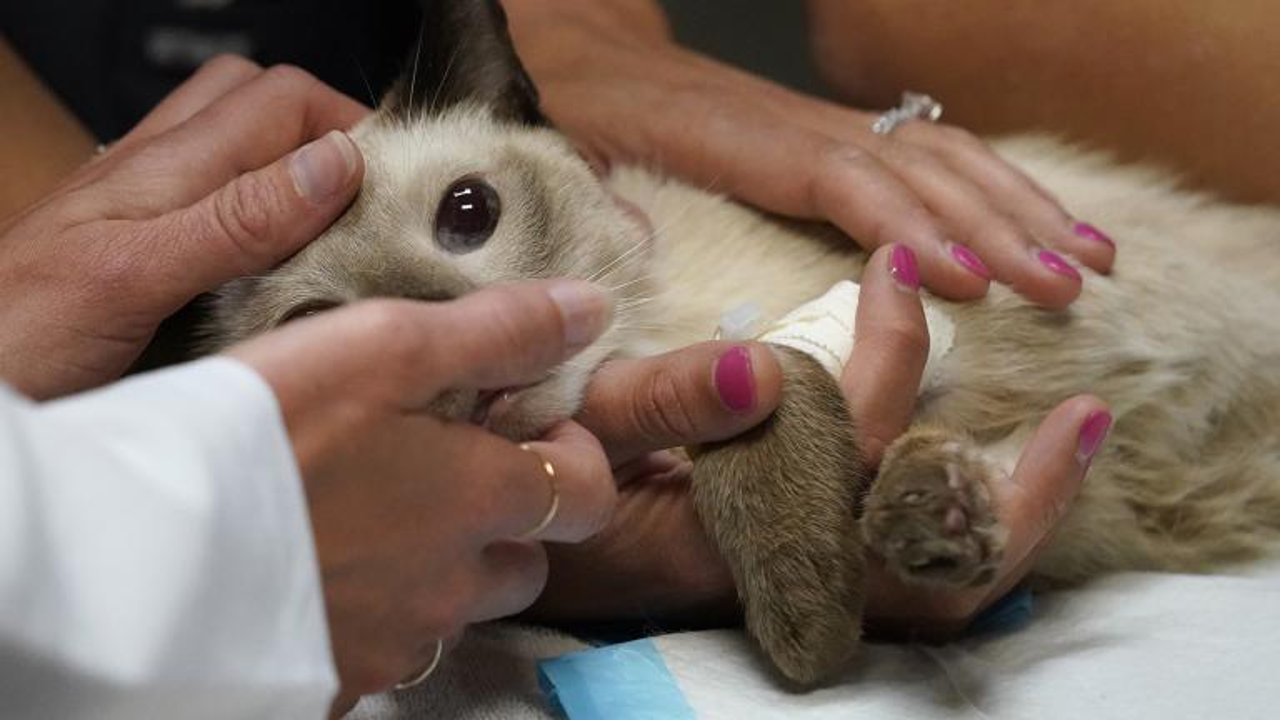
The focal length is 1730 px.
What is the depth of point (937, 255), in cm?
45.4
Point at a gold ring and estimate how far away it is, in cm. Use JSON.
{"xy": [554, 495], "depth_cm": 35.3}
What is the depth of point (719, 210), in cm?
50.1
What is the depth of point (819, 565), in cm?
38.5
